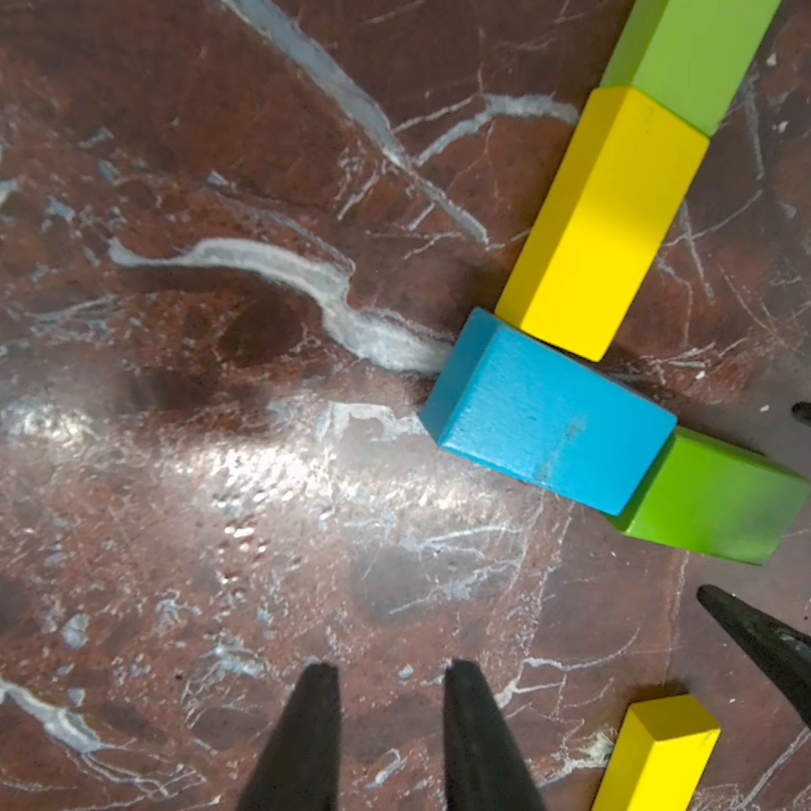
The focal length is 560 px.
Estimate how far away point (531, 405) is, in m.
0.129
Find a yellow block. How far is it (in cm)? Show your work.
Pixel: (633, 157)
Edges: (547, 196), (660, 246)
Size in pixels = sqrt((660 - 547)^2 + (246 - 196)^2) = 124 px
True size ≈ 2.8 cm
Depth = focal length * true size / size in pixels = 560 * 2.8 / 124 = 12.6 cm
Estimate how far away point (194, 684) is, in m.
0.147
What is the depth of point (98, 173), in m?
0.101
